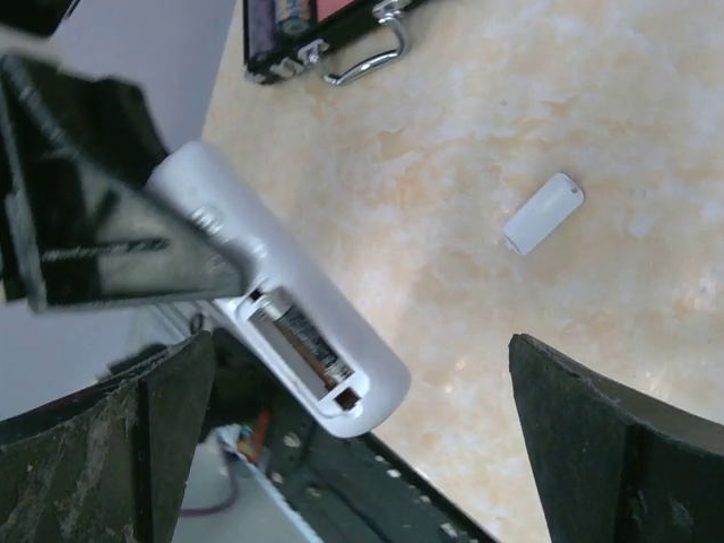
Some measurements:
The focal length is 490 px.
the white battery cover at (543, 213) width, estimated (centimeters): 3
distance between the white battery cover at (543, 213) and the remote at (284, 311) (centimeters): 22
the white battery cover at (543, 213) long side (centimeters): 6
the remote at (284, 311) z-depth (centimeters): 20
